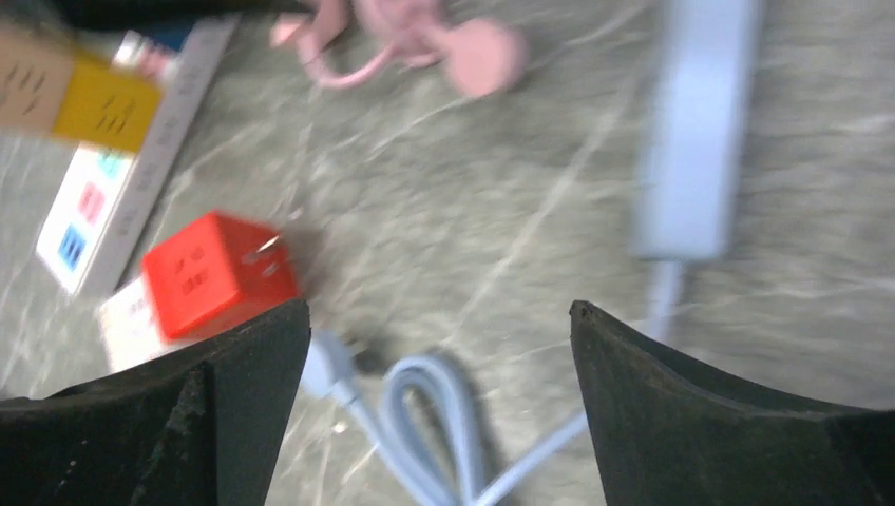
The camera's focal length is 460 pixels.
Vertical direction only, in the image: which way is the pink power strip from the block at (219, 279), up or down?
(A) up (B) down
A
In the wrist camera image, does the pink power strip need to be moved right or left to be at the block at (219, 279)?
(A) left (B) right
A
